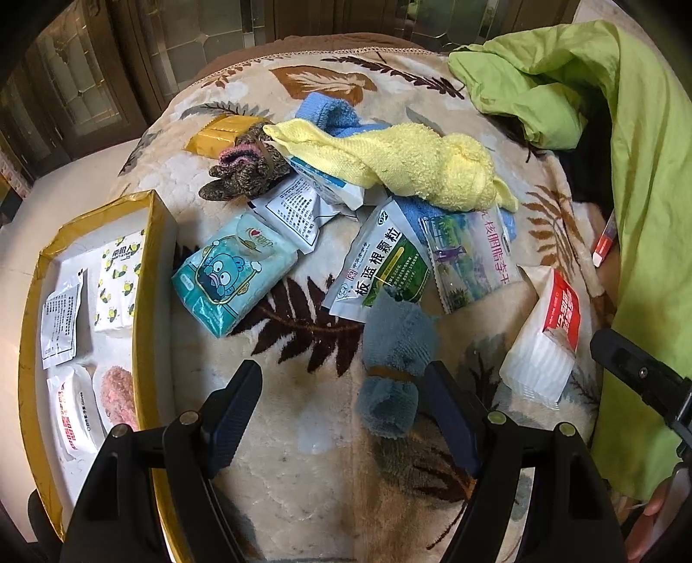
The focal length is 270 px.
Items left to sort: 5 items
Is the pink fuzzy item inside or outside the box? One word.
Inside
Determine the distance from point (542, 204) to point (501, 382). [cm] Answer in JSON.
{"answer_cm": 20.3}
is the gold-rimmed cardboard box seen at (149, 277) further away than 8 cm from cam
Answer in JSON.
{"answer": true}
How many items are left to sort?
There are 5 items left to sort.
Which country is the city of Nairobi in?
Nairobi is in Kenya
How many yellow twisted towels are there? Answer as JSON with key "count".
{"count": 1}
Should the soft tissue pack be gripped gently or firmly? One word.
Gently
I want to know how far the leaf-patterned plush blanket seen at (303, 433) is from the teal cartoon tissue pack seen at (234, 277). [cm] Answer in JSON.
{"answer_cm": 10.2}
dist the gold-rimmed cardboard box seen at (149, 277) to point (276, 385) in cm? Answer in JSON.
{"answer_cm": 10.2}
